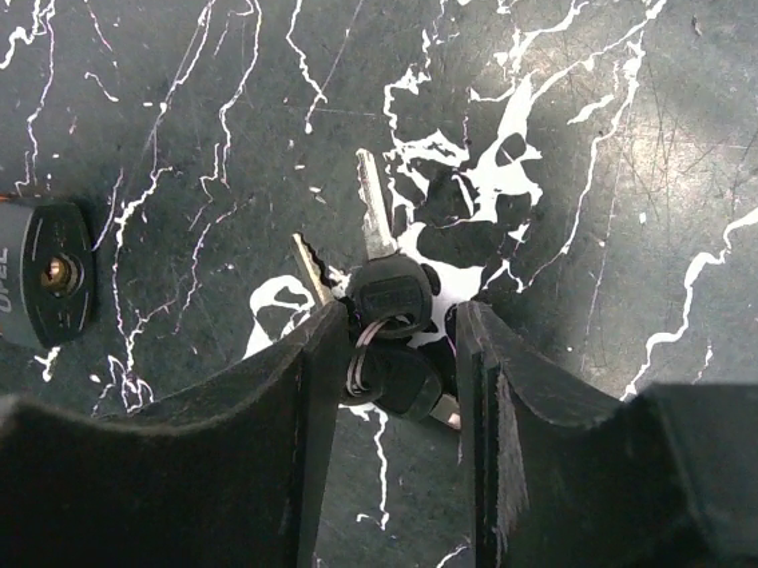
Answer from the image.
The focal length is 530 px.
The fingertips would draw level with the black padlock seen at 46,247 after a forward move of 21 millimeters.
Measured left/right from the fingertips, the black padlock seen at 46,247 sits 107 millimeters left.
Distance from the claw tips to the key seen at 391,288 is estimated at 7 millimeters.
